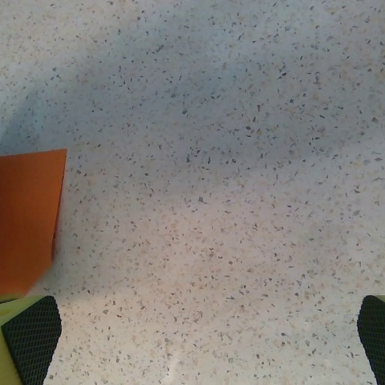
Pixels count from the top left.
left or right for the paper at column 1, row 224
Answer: Left
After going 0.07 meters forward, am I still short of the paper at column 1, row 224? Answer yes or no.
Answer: Yes
